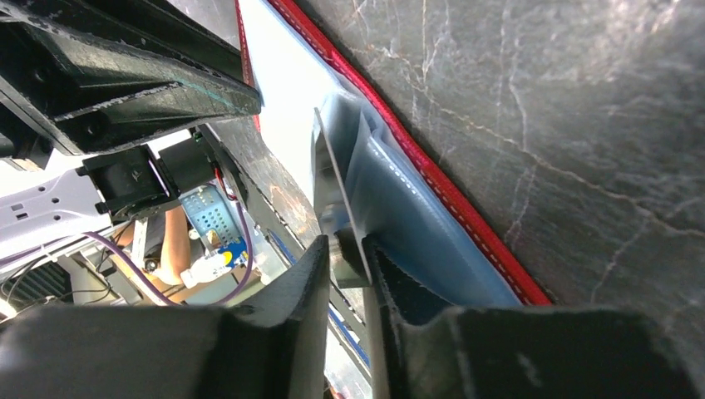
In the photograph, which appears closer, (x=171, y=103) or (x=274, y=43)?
(x=274, y=43)

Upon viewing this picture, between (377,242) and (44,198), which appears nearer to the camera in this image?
(377,242)

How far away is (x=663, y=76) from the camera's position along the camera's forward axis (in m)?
0.045

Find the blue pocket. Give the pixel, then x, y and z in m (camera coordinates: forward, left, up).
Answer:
[399,199], at (0.101, -0.014, 0.000)

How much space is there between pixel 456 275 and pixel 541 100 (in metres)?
0.049

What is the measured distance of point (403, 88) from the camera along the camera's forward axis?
9.0cm

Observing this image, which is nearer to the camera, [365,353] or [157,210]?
[365,353]

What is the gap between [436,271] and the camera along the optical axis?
101mm

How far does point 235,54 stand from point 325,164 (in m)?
0.082

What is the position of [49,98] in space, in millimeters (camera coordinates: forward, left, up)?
(136, 115, 39)

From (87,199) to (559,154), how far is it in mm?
455

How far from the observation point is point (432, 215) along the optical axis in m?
0.091

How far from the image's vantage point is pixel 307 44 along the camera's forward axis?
4.35 inches

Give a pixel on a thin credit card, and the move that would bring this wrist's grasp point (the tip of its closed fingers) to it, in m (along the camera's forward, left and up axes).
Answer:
(334, 188), offset (-0.020, 0.004, 0.021)

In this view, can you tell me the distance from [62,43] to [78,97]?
0.079 feet

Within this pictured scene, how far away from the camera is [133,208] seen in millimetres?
415

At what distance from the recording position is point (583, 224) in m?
0.065

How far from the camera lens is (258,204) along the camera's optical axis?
0.394 m

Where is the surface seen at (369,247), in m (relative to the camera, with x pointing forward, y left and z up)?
(0.124, -0.006, -0.016)
